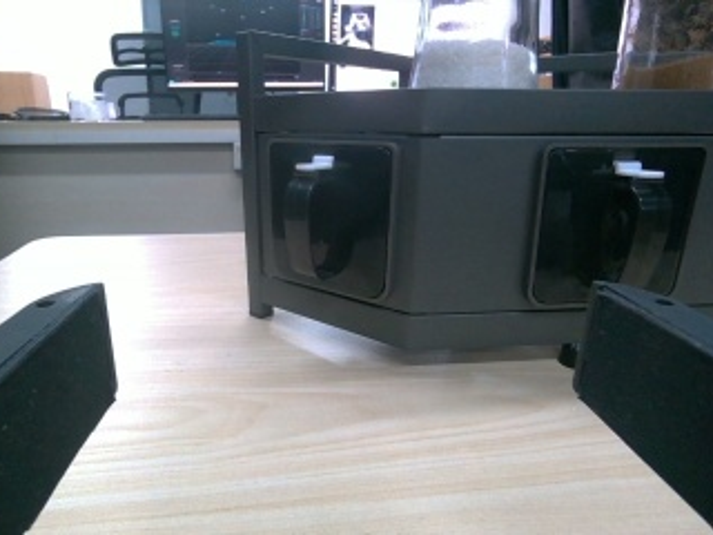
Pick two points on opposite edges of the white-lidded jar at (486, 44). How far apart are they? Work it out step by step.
True size ≈ 6.0 cm
Opposite edges: (417, 44), (535, 44)
Apparent size = 535 - 417 = 118 px
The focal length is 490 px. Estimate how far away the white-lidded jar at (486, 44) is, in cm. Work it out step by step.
Distance = focal length · true size / apparent size = 490 · 6.0 / 118 = 24.9 cm
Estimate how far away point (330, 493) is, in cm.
13.4
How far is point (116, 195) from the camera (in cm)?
160.0
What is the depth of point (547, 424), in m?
0.167
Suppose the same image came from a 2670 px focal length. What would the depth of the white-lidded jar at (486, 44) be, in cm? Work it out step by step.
Distance = focal length · true size / apparent size = 2670 · 6.0 / 118 = 135.8 cm
